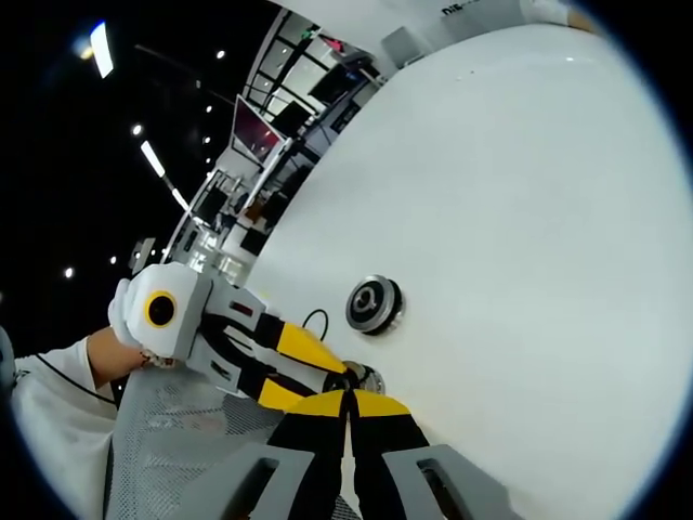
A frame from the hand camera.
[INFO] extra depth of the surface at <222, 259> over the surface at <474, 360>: 431.8 cm
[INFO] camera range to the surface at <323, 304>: 22.8 cm
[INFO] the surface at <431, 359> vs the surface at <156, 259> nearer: the surface at <431, 359>
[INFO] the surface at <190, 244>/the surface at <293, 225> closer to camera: the surface at <293, 225>
